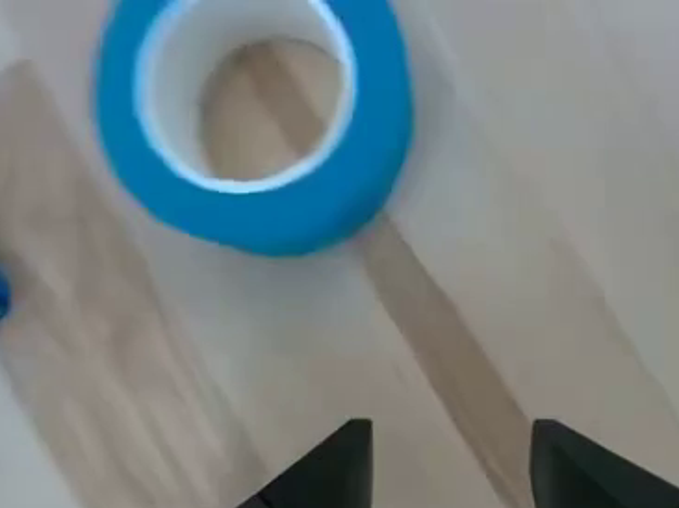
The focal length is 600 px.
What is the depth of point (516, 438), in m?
0.14
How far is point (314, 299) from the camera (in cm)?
13.9
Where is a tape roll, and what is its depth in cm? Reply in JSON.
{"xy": [282, 214], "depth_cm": 11.4}
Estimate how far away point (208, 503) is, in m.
0.14
